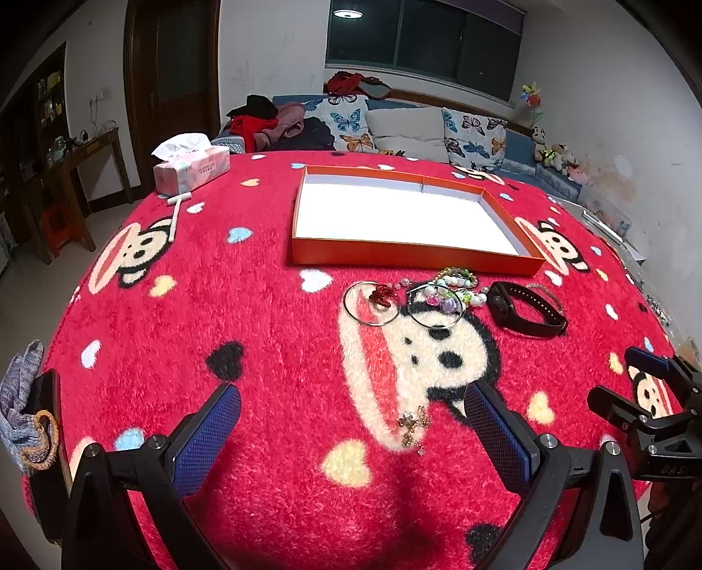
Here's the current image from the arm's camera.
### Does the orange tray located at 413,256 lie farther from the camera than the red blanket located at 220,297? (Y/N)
Y

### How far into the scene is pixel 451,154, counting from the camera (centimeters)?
162.2 centimeters

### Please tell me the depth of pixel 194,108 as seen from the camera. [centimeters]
143.3 centimeters

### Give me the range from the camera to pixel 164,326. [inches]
7.6 inches

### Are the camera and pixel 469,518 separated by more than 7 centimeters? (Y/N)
Y

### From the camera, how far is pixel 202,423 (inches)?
3.1 inches

